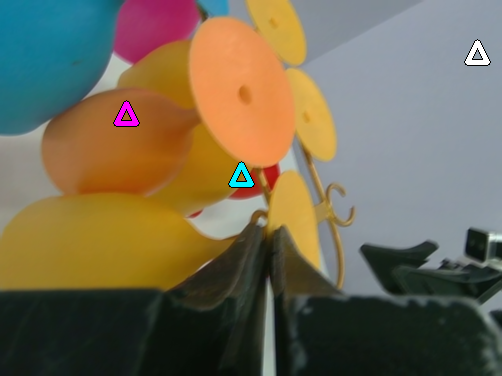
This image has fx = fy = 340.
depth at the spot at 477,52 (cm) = 72.8
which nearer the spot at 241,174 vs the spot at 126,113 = spot at 126,113
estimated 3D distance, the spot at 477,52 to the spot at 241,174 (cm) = 73.8
